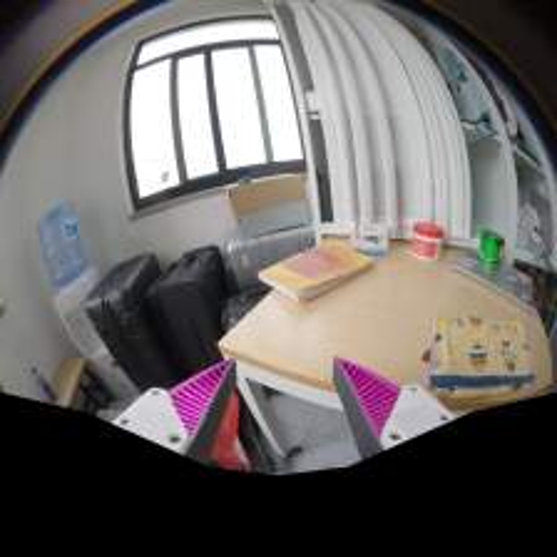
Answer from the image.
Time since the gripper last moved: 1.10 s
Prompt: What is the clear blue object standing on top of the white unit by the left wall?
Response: It is a large water bottle on a water dispenser.

Prompt: Guess how far the spot at pixel (297, 142) is from the lens. Tell me briefly.
Response: Approximately 1.20m.

Prompt: between the spot at pixel (95, 257) and the wooden tabletop at pixel (374, 304) which is further from camera
Tell me briefly.
Response: The spot at pixel (95, 257).

Prompt: From where this photo was taken, how far away is the spot at pixel (411, 307)? Tell me briefly.
Response: Somewhere near 0.35m.

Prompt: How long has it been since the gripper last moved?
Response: It has been 1.10 s since the gripper last moved.

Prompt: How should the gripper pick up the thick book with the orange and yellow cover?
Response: Grip it firmly by its edges.

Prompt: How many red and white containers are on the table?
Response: There is one red and white container on the table.

